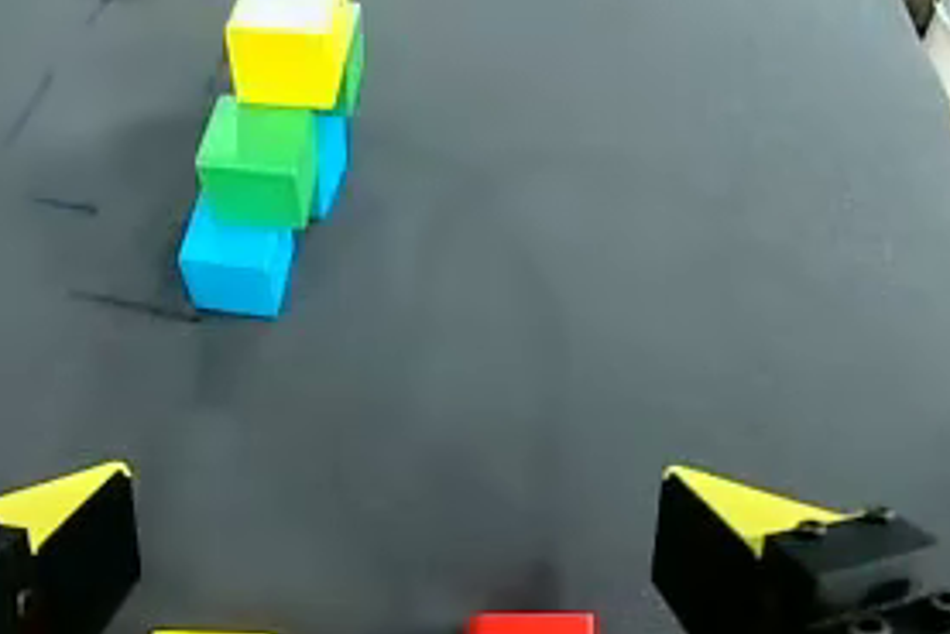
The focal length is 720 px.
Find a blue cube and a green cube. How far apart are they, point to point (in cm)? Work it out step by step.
Blue cube: pixel (234, 265), depth ≈ 21.8 cm
Green cube: pixel (258, 149), depth ≈ 20.7 cm
Gap in the image plane ≈ 3.6 cm
Depth gap = 21.8 - 20.7 = 1.1 cm
Straight-line distance = √(gap in the image plane² + depth gap²) = √(3.6² + 1.1²) = 3.8 cm
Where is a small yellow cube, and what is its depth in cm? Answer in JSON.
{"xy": [286, 35], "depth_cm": 19.4}
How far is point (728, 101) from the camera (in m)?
0.307
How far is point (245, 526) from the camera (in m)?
0.196
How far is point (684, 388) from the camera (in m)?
0.223
